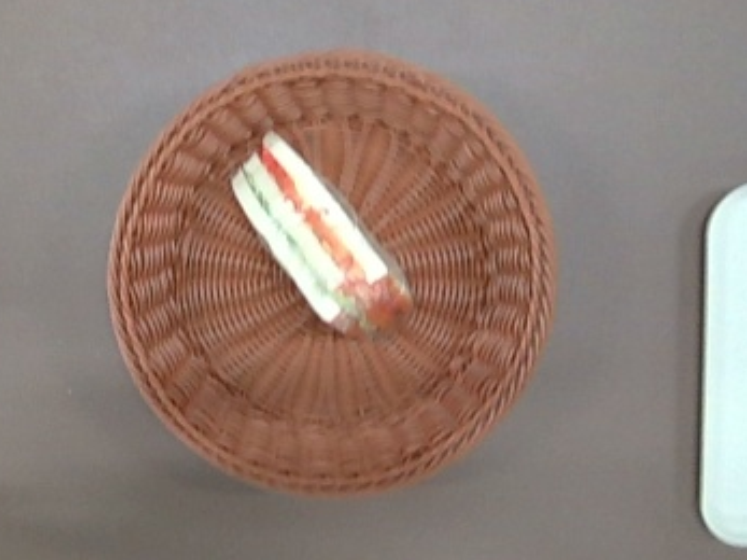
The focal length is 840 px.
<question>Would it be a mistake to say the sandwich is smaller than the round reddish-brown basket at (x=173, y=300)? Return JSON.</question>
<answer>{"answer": "no"}</answer>
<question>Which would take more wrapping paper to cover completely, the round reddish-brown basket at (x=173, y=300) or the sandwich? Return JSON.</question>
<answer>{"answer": "the round reddish-brown basket"}</answer>
